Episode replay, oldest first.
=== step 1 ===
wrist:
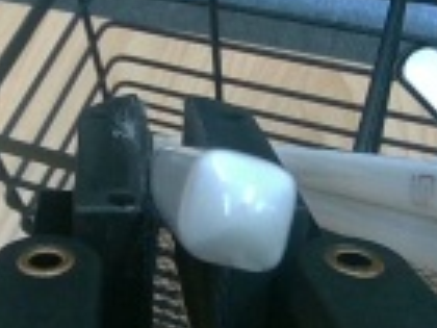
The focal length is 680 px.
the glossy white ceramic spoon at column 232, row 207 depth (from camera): 7 cm
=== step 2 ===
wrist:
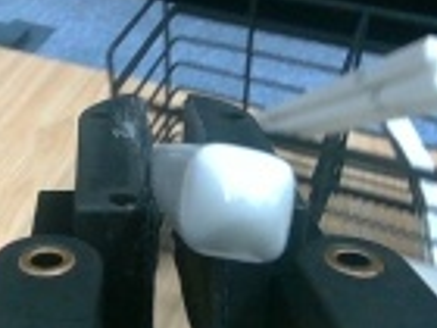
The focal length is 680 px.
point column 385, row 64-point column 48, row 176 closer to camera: point column 385, row 64
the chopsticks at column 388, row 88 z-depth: 22 cm
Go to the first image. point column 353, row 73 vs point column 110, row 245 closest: point column 110, row 245
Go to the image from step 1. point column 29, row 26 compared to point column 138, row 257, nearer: point column 138, row 257
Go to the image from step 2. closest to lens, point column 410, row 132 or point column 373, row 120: point column 373, row 120
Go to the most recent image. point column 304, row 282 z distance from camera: 7 cm
